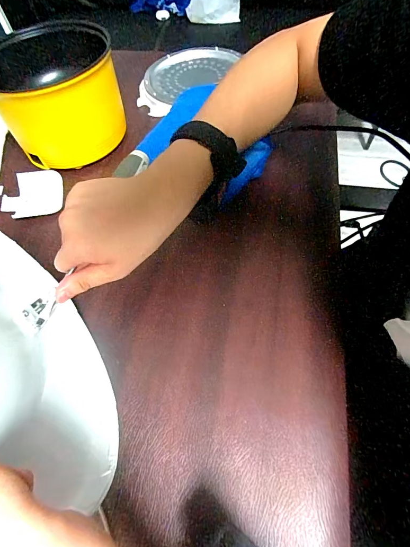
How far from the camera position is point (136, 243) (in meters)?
0.248

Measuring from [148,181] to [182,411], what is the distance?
197 millimetres

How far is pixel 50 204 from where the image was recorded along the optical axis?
0.387 m

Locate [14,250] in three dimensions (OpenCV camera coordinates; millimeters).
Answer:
(-167, -20, 256)

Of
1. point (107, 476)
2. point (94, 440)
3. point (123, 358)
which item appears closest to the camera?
point (107, 476)

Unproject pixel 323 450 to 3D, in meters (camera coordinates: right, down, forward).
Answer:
(0.089, 0.136, 0.255)

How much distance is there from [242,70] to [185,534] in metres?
0.390

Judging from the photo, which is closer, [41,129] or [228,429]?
[228,429]

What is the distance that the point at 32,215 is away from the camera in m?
0.377

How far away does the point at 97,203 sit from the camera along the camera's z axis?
239 millimetres

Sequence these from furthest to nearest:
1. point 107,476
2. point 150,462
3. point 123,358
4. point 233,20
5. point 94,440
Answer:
point 233,20 → point 123,358 → point 150,462 → point 94,440 → point 107,476

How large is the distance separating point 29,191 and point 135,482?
1.191ft

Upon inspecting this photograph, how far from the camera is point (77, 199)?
24.1 centimetres

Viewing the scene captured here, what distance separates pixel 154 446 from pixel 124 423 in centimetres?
3.1

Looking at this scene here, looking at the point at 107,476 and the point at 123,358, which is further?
the point at 123,358

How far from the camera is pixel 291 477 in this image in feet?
0.813

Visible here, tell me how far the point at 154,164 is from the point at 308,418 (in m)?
0.249

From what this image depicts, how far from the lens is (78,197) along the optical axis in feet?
0.795

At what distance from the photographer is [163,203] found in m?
0.248

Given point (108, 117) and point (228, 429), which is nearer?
point (228, 429)

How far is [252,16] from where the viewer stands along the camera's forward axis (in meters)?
1.473

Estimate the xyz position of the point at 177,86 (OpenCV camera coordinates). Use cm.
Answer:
(-5.0, -32.0, 50.8)

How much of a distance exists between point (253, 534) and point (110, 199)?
10.47 inches
